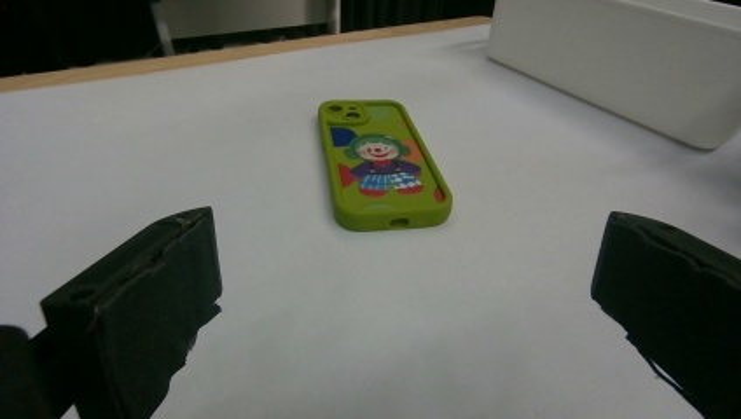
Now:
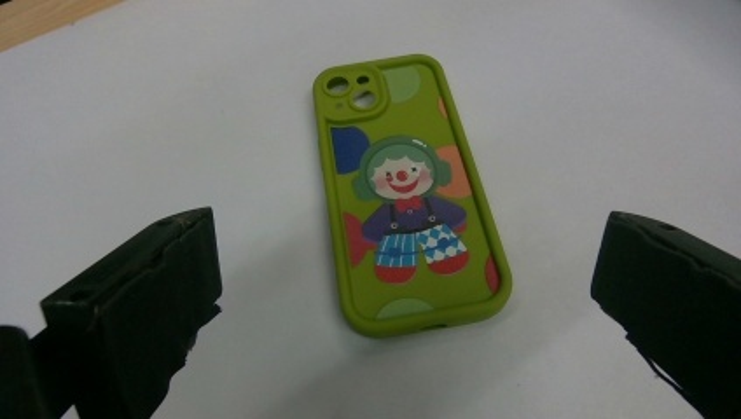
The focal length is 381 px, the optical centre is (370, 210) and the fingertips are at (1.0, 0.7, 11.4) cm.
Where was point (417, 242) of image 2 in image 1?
[388, 179]
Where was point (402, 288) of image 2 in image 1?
[378, 199]
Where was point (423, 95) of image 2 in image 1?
[392, 118]
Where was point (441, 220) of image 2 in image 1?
[404, 170]
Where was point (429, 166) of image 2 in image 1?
[396, 147]
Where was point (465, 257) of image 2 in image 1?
[421, 187]
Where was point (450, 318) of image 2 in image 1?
[411, 214]
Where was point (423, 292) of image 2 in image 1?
[393, 202]
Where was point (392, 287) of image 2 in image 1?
[371, 198]
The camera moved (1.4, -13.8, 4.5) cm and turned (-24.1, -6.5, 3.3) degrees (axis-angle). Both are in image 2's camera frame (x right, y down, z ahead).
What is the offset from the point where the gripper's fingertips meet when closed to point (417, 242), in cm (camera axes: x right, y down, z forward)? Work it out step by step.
In image 1: (388, 179)
Lens distortion: small
Without the rotation = (388, 179) rotated by (24.1, 6.5, -3.3) degrees = (431, -3)
Shift in y = -3 − 242 = -245 px
Pixels from centre = -3 − 210 = -213 px
Depth = (focal length × move down − pixels from centre × move ahead) / shift = (381 × (-13.8) − (-213) × 4.5) / (-245) = (-5257.8 − (-958.5)) / (-245) = -4299.3 / (-245) = 17.5 cm
Right of the camera = (x − centre x) × depth / focal length = (417 − 370) × 17.5 / 381 = 2.2 cm
Down from the camera = (y − centre y) × depth / focal length = (242 − 210) × 17.5 / 381 = 1.5 cm
From the fingertips = (right, down, depth) − fingertips = (2.2, 1.5, 17.5) − (1.0, 0.7, 11.4) = (1.2, 0.8, 6.1) cm
Would the fingertips close on that exact spot? no
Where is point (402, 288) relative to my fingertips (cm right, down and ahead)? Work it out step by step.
In image 1: (378, 199)
Lens distortion: small
Without the rotation = (378, 199) rotated by (24.1, 6.5, -3.3) degrees = (420, 23)
Shift in y = 23 − 288 = -265 px
Pixels from centre = 23 − 210 = -187 px
Depth = (focal length × move down − pixels from centre × move ahead) / shift = (381 × (-13.8) − (-187) × 4.5) / (-265) = (-5257.8 − (-841.5)) / (-265) = -4416.3 / (-265) = 16.7 cm
Right of the camera = (x − centre x) × depth / focal length = (402 − 370) × 16.7 / 381 = 1.4 cm
Down from the camera = (y − centre y) × depth / focal length = (288 − 210) × 16.7 / 381 = 3.4 cm
From the fingertips = (right, down, depth) − fingertips = (1.4, 3.4, 16.7) − (1.0, 0.7, 11.4) = (0.4, 2.7, 5.3) cm
Would the fingertips close on that exact spot? no
